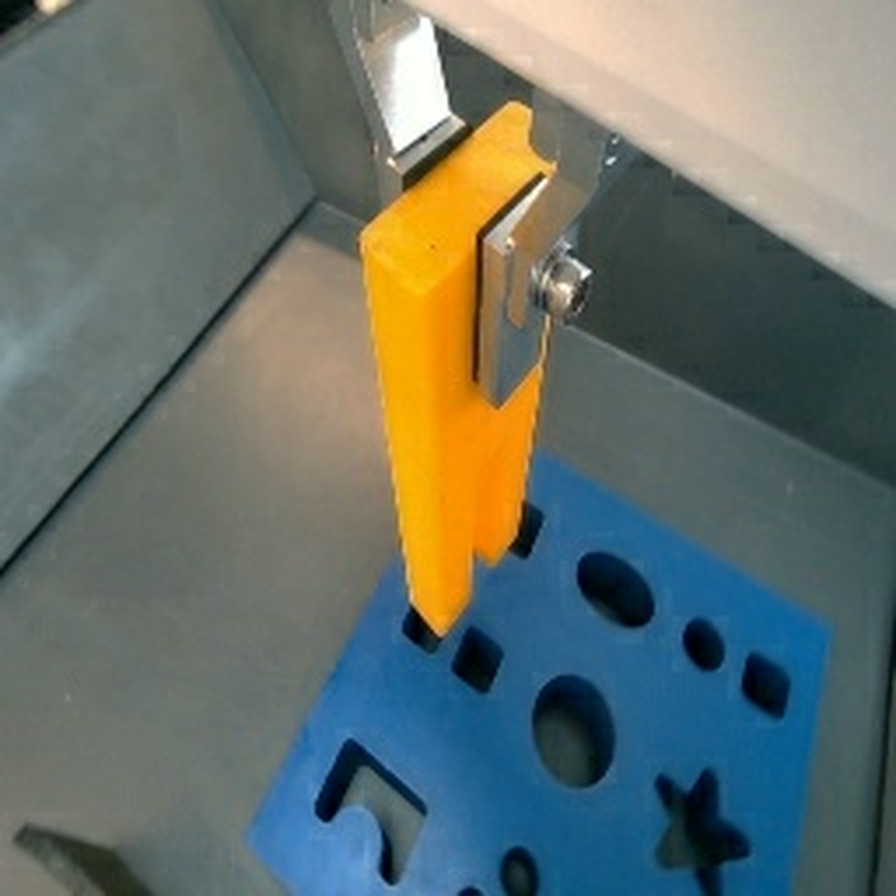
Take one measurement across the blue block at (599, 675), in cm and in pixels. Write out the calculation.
Real span: about 26.1 cm
Opposite edges: (334, 675), (820, 675)
Span in pixels = 820 - 334 = 486 px
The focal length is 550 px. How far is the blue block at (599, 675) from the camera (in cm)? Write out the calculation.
Distance = focal length * real span / span in pixels = 550 * 26.1 / 486 = 29.5 cm
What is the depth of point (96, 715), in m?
0.341
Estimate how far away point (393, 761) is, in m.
0.278
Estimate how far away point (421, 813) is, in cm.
29.7
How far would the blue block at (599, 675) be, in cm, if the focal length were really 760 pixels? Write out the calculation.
Distance = focal length * real span / span in pixels = 760 * 26.1 / 486 = 40.8 cm
